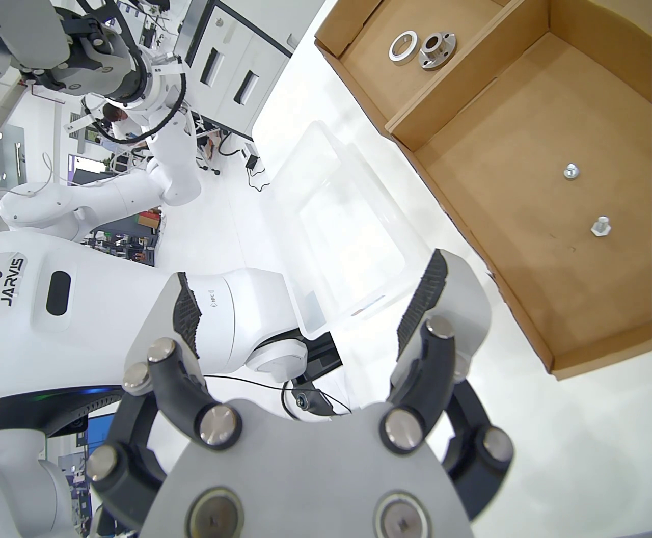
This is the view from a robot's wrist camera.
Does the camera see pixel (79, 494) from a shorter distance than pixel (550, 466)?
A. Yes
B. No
B. No

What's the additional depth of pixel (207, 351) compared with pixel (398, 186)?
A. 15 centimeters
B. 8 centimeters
B. 8 centimeters

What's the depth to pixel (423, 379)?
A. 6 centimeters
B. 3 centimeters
A. 6 centimeters

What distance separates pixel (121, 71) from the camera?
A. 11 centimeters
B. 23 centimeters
B. 23 centimeters

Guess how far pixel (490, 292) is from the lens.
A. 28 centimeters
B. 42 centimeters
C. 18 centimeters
A. 28 centimeters

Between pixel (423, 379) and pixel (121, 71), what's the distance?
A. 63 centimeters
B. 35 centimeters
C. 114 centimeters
B. 35 centimeters

